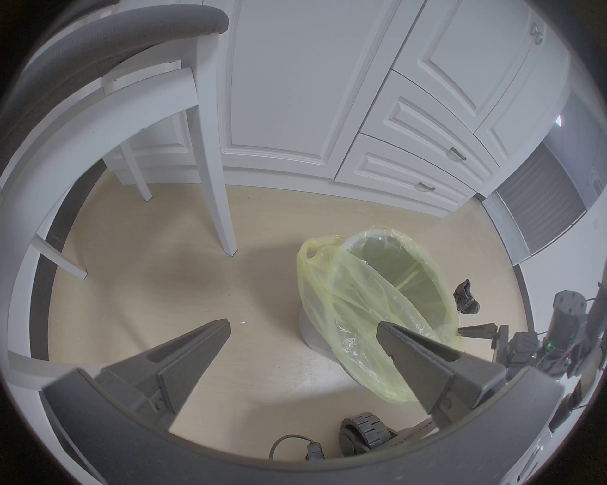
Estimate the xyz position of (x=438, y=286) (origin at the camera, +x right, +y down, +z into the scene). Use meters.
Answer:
(0.213, 0.068, 0.207)

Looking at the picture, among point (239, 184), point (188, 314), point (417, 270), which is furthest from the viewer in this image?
point (239, 184)

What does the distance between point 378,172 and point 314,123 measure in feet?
0.913

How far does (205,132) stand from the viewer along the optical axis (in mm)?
142

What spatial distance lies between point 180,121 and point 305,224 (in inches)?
17.86

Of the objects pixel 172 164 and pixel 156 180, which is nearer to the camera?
pixel 172 164

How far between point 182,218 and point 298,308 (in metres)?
0.415

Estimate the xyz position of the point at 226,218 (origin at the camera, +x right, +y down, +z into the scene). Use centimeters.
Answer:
(-14.2, -4.7, 28.6)

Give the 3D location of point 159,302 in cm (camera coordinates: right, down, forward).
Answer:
(-34.2, 14.0, 29.8)

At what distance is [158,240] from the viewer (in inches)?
14.36

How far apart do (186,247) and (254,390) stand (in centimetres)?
38.4

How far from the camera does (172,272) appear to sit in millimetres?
340

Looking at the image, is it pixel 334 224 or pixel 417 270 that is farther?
pixel 334 224

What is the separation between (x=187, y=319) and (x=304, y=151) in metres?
0.522

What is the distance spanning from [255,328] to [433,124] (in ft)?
2.361

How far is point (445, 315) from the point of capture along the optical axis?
7.73 inches

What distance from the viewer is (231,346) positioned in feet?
0.998

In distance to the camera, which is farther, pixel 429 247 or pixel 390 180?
pixel 429 247

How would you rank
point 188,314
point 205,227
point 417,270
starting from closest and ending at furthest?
point 417,270, point 188,314, point 205,227

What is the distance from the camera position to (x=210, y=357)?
0.070 meters

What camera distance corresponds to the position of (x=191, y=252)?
379 mm

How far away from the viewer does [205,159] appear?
0.168 metres

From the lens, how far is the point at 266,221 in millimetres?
484
